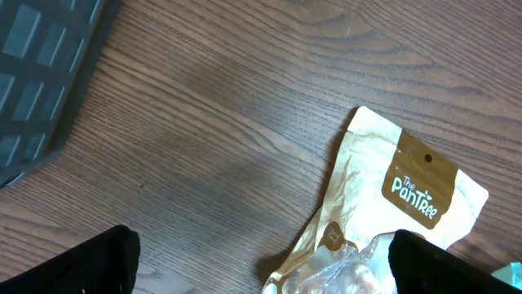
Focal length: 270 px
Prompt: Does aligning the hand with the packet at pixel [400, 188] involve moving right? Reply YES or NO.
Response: YES

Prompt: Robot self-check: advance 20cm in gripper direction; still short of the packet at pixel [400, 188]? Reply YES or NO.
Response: NO

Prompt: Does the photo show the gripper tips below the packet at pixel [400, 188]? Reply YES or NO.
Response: YES

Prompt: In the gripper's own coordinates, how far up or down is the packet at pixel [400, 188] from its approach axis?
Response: down 5.4cm

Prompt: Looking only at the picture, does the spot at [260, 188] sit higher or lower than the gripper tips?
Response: higher

